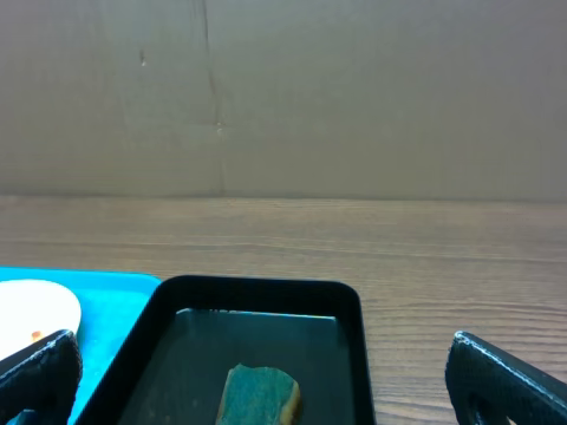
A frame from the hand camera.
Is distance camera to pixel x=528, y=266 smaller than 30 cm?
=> No.
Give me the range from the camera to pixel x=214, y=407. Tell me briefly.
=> I'd say 28.2 cm.
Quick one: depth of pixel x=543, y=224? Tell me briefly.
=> Approximately 54.5 cm.
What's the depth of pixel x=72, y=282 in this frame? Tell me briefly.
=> I'd say 41.9 cm.
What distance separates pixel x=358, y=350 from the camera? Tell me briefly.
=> I'd say 31.0 cm.
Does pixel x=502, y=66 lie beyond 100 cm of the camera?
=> No.
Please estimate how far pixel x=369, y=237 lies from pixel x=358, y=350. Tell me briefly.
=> About 22.9 cm, straight-line.
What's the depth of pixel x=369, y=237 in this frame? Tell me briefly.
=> Maybe 51.9 cm.
